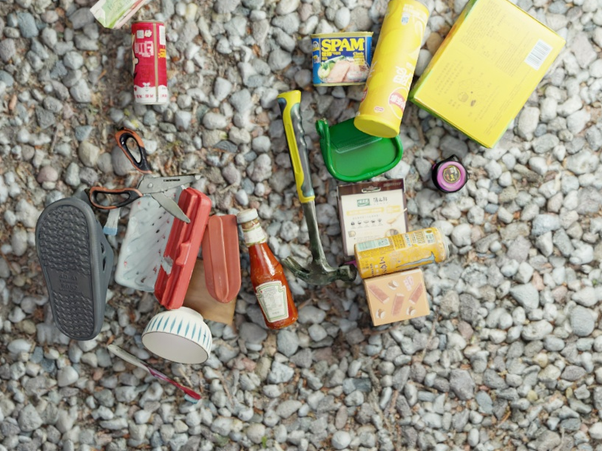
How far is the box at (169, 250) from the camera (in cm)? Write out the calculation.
Edge pixels: (194, 175), (158, 301)
Actual size: about 22.0 cm
Size in the image = sqrt((194 - 158)^2 + (301 - 175)^2) = 131 px
Focal length: about 680 px
Depth = focal length * actual size / size in the image = 680 * 22.0 / 131 = 114.2 cm
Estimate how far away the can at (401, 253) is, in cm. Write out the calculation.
Edge pixels: (356, 262), (446, 242)
Actual size: about 14.9 cm
Size in the image = sqrt((446 - 356)^2 + (262 - 242)^2) = 92 px
Depth = focal length * actual size / size in the image = 680 * 14.9 / 92 = 110.1 cm
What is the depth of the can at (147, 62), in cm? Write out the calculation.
Edge pixels: (147, 20), (151, 104)
Actual size: about 13.6 cm
Size in the image = sqrt((151 - 147)^2 + (104 - 20)^2) = 84 px
Depth = focal length * actual size / size in the image = 680 * 13.6 / 84 = 110.1 cm
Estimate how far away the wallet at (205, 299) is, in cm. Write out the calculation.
Edge pixels: (201, 259), (186, 307)
Actual size: about 8.7 cm
Size in the image = sqrt((201 - 186)^2 + (307 - 259)^2) = 50 px
Depth = focal length * actual size / size in the image = 680 * 8.7 / 50 = 118.3 cm
